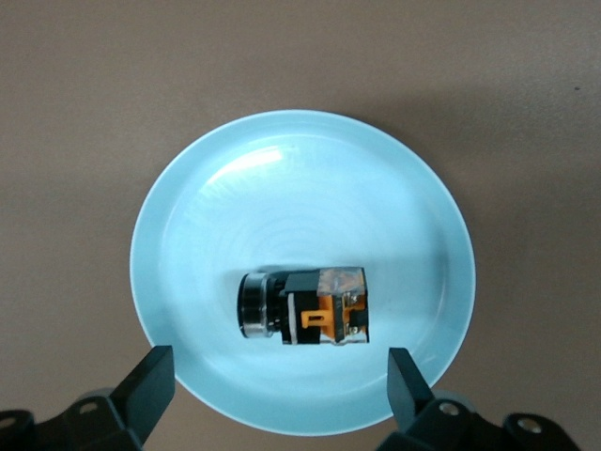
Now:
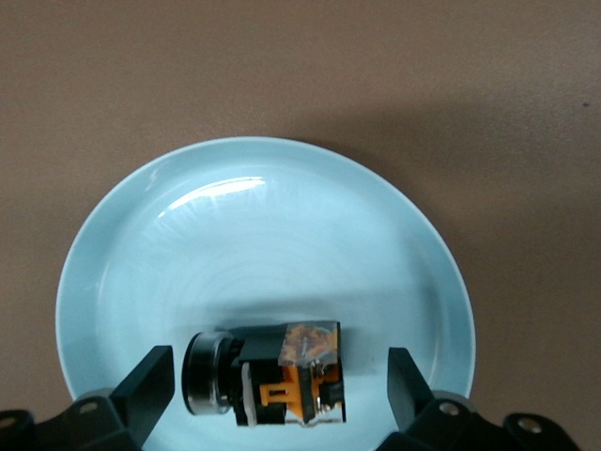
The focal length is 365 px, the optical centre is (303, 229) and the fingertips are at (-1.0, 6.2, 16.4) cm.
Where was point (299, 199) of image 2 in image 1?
[333, 164]
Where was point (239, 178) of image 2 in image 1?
[283, 145]
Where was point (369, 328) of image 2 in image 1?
[388, 273]
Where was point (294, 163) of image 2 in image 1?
[331, 132]
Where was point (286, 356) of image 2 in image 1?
[322, 289]
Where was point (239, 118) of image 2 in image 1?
[285, 94]
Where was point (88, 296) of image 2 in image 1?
[153, 243]
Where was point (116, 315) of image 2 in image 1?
[175, 259]
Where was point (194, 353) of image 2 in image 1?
[246, 288]
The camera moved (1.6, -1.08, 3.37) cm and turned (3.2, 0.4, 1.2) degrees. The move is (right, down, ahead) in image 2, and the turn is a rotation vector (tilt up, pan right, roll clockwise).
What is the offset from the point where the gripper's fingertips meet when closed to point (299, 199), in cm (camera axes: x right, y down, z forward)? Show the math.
Match in image 1: (333, 164)
Lens distortion: small
Corrected for the turn = (333, 164) rotated by (-3.2, -0.4, -1.2) degrees = (329, 184)
Shift in x = 329 - 299 = 30 px
Pixels from centre = 329 - 303 = 26 px
Depth = (focal length × move right - pixels from centre × move ahead) / shift = (365 × 1.6 - 26 × 3.37) / 30 = (584 - 87.62) / 30 = 496.38 / 30 = 16.5 cm
Right of the camera = (x - centre x) × depth / focal length = (299 - 303) × 16.5 / 365 = -0.2 cm
Down from the camera = (y - centre y) × depth / focal length = (199 - 229) × 16.5 / 365 = -1.4 cm
Offset = (right, down, depth) - fingertips = (-0.2, -1.4, 16.5) - (-1.0, 6.2, 16.4) = (0.8, -7.6, 0.1) cm
Would the fingertips close on that exact spot? no
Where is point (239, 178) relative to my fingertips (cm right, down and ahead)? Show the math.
Match in image 1: (283, 145)
Lens distortion: small
Corrected for the turn = (283, 145) rotated by (-3.2, -0.4, -1.2) degrees = (279, 167)
Shift in x = 279 - 239 = 40 px
Pixels from centre = 279 - 303 = -24 px
Depth = (focal length × move right - pixels from centre × move ahead) / shift = (365 × 1.6 - (-24) × 3.37) / 40 = (584 - (-80.88)) / 40 = 664.88 / 40 = 16.6 cm
Right of the camera = (x - centre x) × depth / focal length = (239 - 303) × 16.6 / 365 = -2.9 cm
Down from the camera = (y - centre y) × depth / focal length = (178 - 229) × 16.6 / 365 = -2.3 cm
Offset = (right, down, depth) - fingertips = (-2.9, -2.3, 16.6) - (-1.0, 6.2, 16.4) = (-1.9, -8.5, 0.2) cm
Would the fingertips close on that exact spot? no
